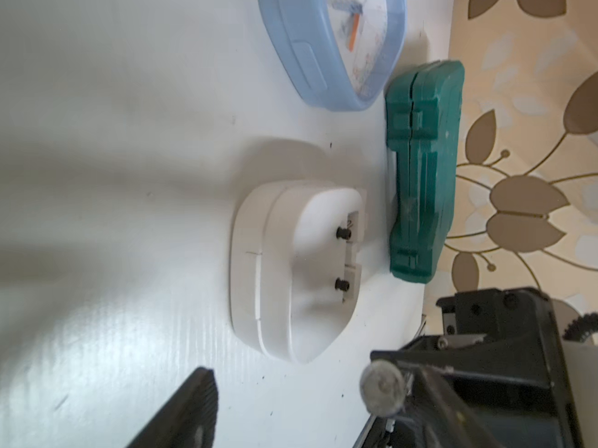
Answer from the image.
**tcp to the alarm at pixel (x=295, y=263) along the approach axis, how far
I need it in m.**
0.052

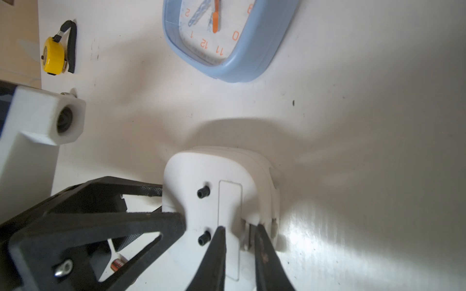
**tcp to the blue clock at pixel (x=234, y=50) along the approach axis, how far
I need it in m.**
0.048

